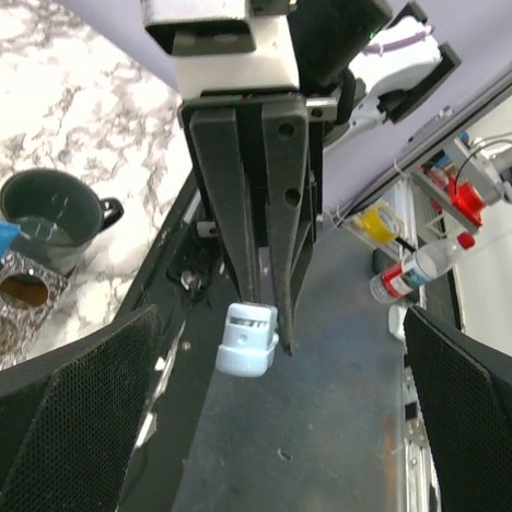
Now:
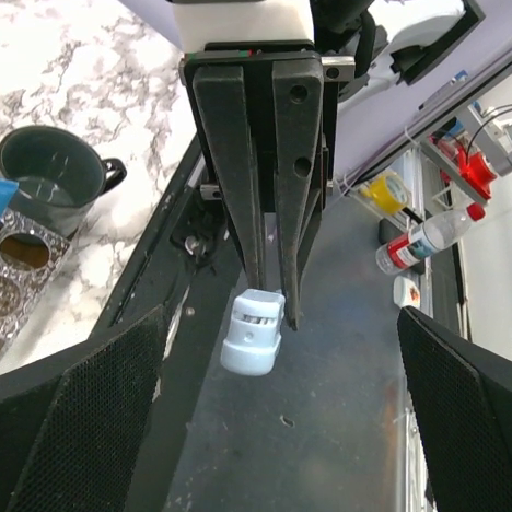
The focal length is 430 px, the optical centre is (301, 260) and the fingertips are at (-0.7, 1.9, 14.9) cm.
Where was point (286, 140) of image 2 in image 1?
[276, 173]
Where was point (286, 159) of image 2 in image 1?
[276, 190]
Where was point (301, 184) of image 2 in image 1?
[291, 213]
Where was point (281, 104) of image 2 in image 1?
[271, 141]
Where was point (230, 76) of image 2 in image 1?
[223, 116]
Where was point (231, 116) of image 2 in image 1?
[225, 153]
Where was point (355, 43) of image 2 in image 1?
[338, 92]
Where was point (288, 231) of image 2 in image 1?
[280, 258]
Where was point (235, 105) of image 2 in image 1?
[229, 143]
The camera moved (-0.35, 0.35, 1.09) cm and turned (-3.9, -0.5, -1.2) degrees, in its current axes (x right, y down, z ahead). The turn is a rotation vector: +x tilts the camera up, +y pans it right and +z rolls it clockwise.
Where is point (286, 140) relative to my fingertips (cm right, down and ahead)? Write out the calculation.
In image 1: (276, 173)
Lens distortion: small
Corrected for the turn = (276, 173) rotated by (3.9, 0.5, 1.2) degrees = (282, 142)
Parallax in x = 282 - 286 = -4 px, too small to triangulate
Estimated depth ≈ 19.2 cm
Right of the camera = (x - centre x) * depth / focal length = (286 - 301) * 19.2 / 430 = -0.7 cm
Down from the camera = (y - centre y) * depth / focal length = (140 - 260) * 19.2 / 430 = -5.4 cm
Offset = (right, down, depth) - fingertips = (-0.7, -5.4, 19.2) - (-0.7, 1.9, 14.9) = (0.0, -7.3, 4.3) cm
Between the fingers? no
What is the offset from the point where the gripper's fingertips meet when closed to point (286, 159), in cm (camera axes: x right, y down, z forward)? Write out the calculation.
In image 1: (276, 190)
Lens distortion: small
Corrected for the turn = (276, 190) rotated by (3.9, 0.5, 1.2) degrees = (281, 159)
Parallax in x = 281 - 286 = -5 px, too small to triangulate
Estimated depth ≈ 19.6 cm
Right of the camera = (x - centre x) * depth / focal length = (286 - 301) * 19.6 / 430 = -0.7 cm
Down from the camera = (y - centre y) * depth / focal length = (159 - 260) * 19.6 / 430 = -4.6 cm
Offset = (right, down, depth) - fingertips = (-0.7, -4.6, 19.6) - (-0.7, 1.9, 14.9) = (0.0, -6.5, 4.7) cm
Between the fingers? no
